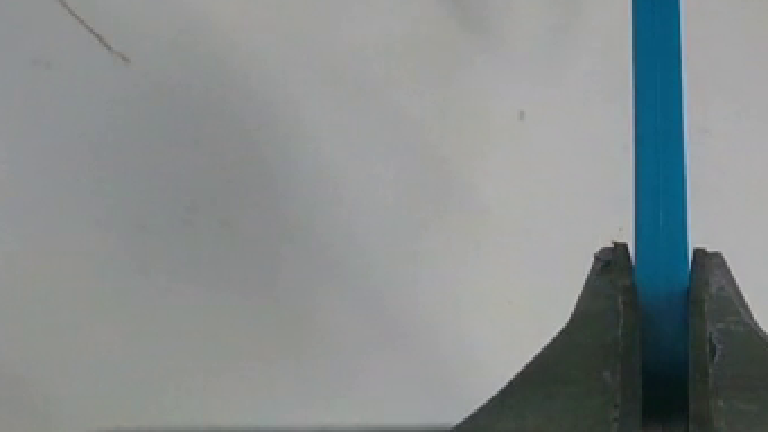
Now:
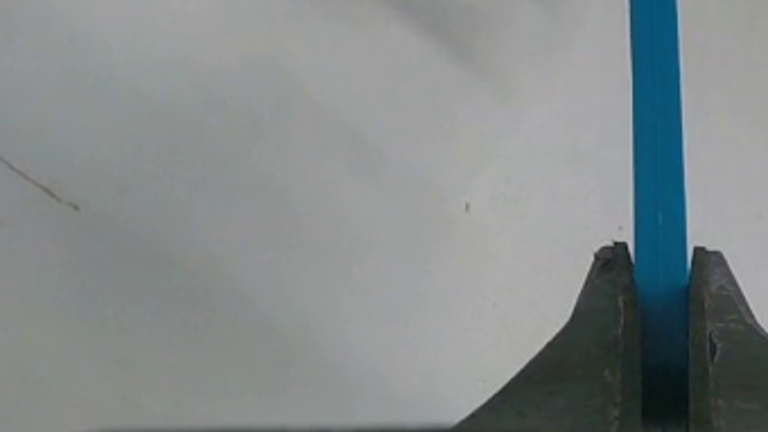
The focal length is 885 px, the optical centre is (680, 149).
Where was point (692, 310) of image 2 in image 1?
on the gripper
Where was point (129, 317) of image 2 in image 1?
[168, 194]
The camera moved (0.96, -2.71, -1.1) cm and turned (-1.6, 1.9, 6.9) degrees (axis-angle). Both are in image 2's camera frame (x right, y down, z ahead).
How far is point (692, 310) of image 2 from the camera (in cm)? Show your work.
Match in image 1: it moves with the camera, so can't triangulate
Estimated depth ≈ 11.1 cm
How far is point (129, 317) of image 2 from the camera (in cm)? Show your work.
Match in image 1: (168, 194)
Lens distortion: small
With the camera's turn undone = (168, 194) rotated by (1.6, -1.9, -6.9) degrees = (137, 234)
Parallax in y = 234 − 317 = -83 px
Pixels from centre = 234 − 149 = 85 px
Depth = (focal length × move down − pixels from centre × move ahead) ÷ parallax = (885 × (-2.71) − 85 × (-1.1)) ÷ (-83) = (-2398.35 − (-93.5)) ÷ (-83) = -2304.85 ÷ (-83) = 27.8 cm
